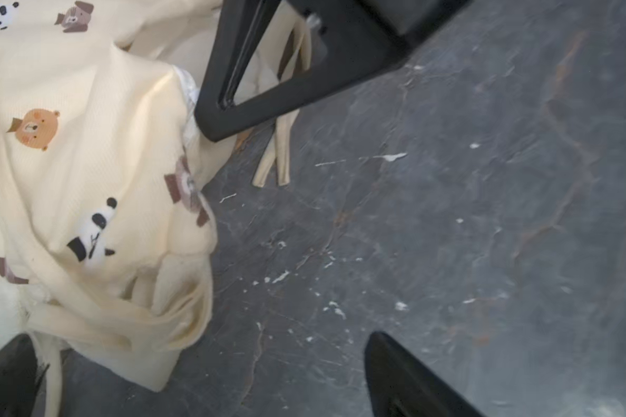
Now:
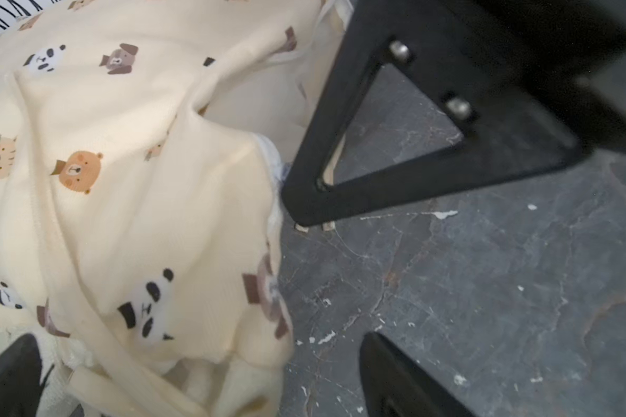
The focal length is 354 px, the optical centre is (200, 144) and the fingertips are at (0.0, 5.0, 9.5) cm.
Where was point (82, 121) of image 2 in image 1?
[36, 79]
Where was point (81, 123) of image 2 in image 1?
[36, 81]
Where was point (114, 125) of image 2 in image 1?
[68, 82]
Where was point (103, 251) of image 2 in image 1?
[54, 197]
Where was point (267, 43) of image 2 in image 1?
out of view
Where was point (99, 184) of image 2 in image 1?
[56, 140]
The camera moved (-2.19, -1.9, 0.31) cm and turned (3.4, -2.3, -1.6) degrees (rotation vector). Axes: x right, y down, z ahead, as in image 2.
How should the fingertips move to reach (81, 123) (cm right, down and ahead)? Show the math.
In image 1: (36, 81)
Lens distortion: small, but non-square pixels can throw off triangulation
Depth: about 19.7 cm
Right of the camera = (x - centre x) * depth / focal length = (81 - 200) * 19.7 / 354 = -6.6 cm
Down from the camera = (y - centre y) * depth / focal length = (123 - 144) * 19.7 / 354 = -1.2 cm
From the fingertips = (right, down, depth) - fingertips = (-6.6, -1.2, 19.7) - (0.0, 5.0, 9.5) = (-6.6, -6.2, 10.2) cm
Between the fingers? no
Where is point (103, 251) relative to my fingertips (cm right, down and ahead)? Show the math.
In image 1: (54, 197)
Lens distortion: small, but non-square pixels can throw off triangulation
Depth: about 15.9 cm
Right of the camera: about -4.4 cm
Down from the camera: about 4.5 cm
From the fingertips = (right, down, depth) - fingertips = (-4.4, 4.5, 15.9) - (0.0, 5.0, 9.5) = (-4.4, -0.5, 6.4) cm
Between the fingers? no
